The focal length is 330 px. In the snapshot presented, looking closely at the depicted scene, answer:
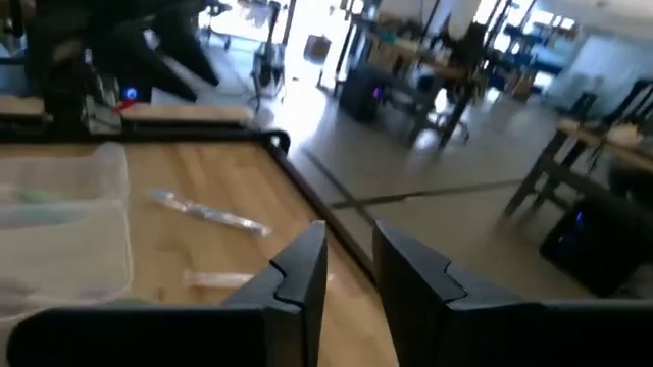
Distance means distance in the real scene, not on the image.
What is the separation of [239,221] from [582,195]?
2.644 meters

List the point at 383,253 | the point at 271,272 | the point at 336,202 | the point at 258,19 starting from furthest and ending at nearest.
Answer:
the point at 258,19 > the point at 336,202 > the point at 383,253 > the point at 271,272

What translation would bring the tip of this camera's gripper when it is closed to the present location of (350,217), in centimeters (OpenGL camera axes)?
(15.1, -21.8, -202.5)

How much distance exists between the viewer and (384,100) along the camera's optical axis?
12.304 ft

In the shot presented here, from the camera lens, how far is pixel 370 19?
386.1cm

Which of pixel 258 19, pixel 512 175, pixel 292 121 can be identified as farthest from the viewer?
pixel 258 19

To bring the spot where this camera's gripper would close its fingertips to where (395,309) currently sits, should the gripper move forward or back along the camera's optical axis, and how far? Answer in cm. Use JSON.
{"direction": "back", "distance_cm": 2.2}

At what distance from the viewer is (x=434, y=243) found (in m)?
2.171

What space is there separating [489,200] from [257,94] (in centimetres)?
236.4

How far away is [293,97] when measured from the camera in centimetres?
383.7

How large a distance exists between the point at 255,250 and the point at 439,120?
3587 millimetres

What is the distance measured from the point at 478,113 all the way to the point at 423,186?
9.829 feet

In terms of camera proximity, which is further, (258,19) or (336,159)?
(258,19)

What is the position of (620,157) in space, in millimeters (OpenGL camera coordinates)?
(1919, 149, -2142)

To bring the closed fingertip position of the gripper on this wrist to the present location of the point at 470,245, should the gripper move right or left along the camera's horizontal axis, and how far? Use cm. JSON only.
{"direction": "right", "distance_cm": 98.6}

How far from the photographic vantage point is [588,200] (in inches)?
88.12

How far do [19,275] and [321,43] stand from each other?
4.524 meters

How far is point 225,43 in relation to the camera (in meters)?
4.323

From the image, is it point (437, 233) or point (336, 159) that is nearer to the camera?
point (437, 233)

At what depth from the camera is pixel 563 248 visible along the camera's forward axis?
2336 mm

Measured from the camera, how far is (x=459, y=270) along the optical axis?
73 millimetres

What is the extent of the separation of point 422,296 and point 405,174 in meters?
2.920

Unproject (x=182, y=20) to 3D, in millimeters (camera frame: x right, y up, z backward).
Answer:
(-133, 148, -307)

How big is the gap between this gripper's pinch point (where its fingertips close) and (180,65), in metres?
0.299

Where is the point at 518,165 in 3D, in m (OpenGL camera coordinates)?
(2.281, 0.176, -3.904)

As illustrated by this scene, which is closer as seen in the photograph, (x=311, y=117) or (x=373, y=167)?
(x=373, y=167)

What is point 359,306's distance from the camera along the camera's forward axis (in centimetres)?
45.8
